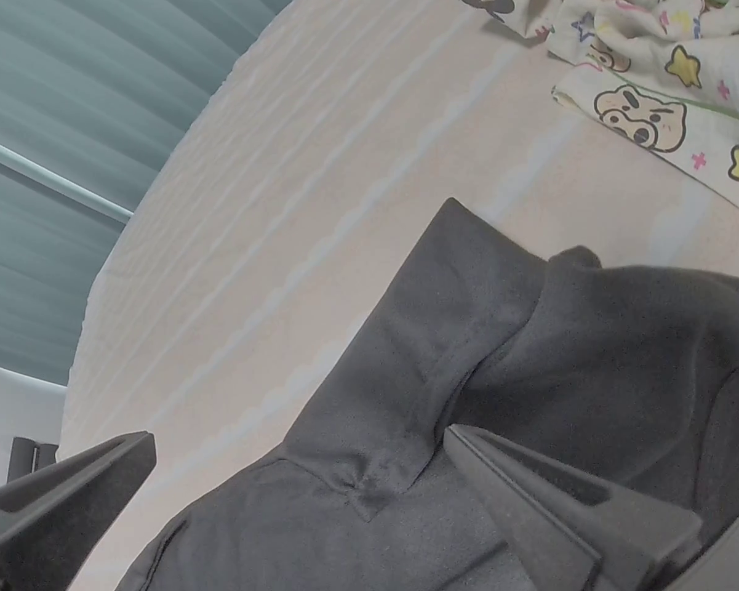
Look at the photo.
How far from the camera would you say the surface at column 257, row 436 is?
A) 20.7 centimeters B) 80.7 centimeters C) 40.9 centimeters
A)
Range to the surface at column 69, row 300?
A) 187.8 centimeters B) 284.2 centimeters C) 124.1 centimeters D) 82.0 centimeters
C)
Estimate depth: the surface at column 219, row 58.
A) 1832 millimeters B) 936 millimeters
B)
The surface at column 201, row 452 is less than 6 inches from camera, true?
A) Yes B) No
B)
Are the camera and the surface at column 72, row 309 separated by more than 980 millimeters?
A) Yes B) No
A)
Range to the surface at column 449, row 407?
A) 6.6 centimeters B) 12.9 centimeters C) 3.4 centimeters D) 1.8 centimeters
B)
